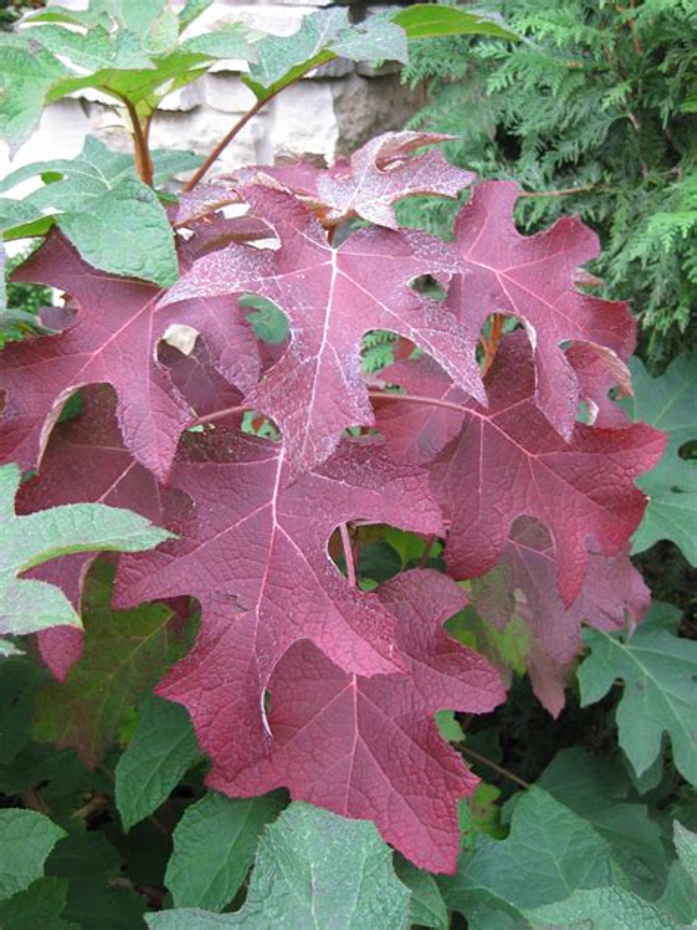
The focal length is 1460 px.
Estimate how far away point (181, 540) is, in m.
0.773
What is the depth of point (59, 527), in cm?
66.6
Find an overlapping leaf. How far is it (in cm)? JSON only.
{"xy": [269, 574], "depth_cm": 76.6}
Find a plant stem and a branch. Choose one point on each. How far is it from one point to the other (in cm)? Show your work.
Plant stem: at (228, 140), depth ≈ 91.3 cm
Branch: at (140, 144), depth ≈ 86.4 cm
Difference in the image plane ≈ 5.0 cm
Depth difference = 91.3 - 86.4 = 4.9 cm
Straight-line distance = sqrt(difference in the image plane^2 + depth difference^2) = sqrt(5.0^2 + 4.9^2) = 7.0 cm
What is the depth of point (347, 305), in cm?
75.8
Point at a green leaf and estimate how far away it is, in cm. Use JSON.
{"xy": [313, 880], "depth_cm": 68.9}
